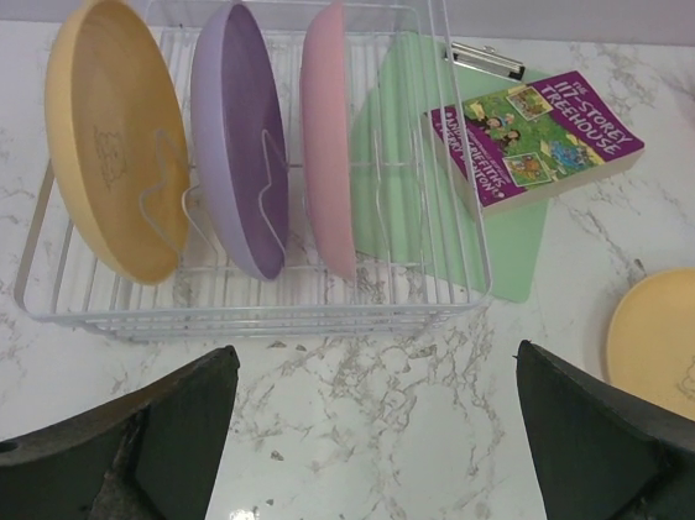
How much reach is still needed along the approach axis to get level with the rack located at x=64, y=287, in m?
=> Around 0.195 m forward.
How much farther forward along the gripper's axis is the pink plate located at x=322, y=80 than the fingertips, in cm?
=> 19.0 cm from the fingertips.
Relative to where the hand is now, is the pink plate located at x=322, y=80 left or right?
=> Should be left.
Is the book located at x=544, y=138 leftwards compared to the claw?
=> no
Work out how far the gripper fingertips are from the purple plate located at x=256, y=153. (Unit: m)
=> 0.280 m, roughly.
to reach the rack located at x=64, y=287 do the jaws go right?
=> no
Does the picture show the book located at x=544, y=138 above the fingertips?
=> Yes.
